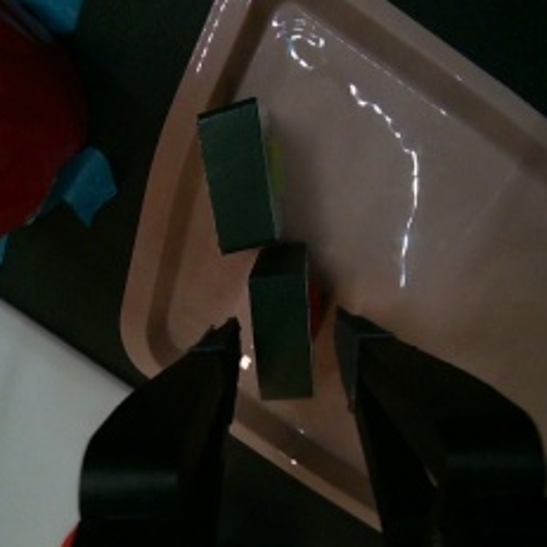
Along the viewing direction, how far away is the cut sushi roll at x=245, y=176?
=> About 126 mm.
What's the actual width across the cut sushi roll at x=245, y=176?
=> About 21 mm.
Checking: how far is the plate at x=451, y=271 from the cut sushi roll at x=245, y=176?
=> About 92 mm.
